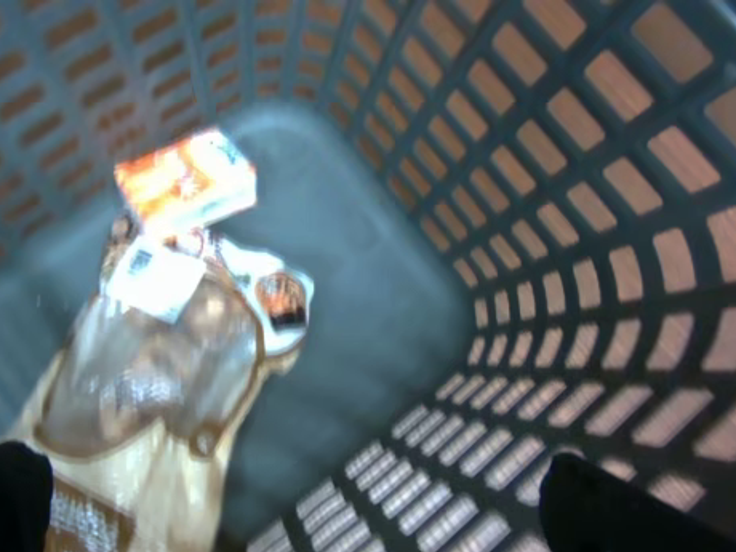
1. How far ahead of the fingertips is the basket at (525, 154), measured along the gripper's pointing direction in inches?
6.6
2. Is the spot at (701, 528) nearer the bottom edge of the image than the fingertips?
yes
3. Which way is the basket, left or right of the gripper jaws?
right
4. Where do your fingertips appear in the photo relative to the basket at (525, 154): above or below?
below
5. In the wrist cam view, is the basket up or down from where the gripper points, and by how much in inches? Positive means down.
-1.0
